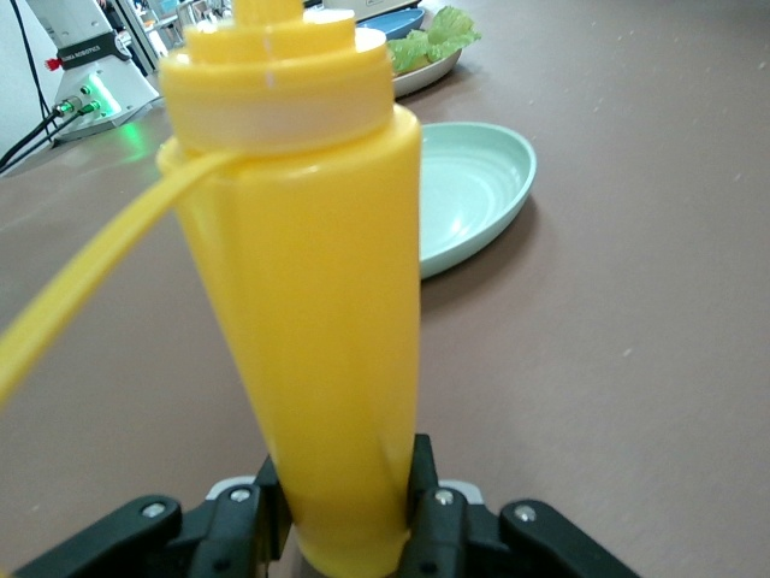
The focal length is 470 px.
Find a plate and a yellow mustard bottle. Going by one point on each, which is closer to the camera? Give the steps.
Plate: at (479, 165), depth ≈ 33.4 cm
Yellow mustard bottle: at (303, 237), depth ≈ 7.9 cm
Compare the depths: 7.9 < 33.4
Answer: yellow mustard bottle
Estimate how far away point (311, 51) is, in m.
0.07
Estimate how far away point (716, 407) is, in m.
0.16
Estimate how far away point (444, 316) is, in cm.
23.8
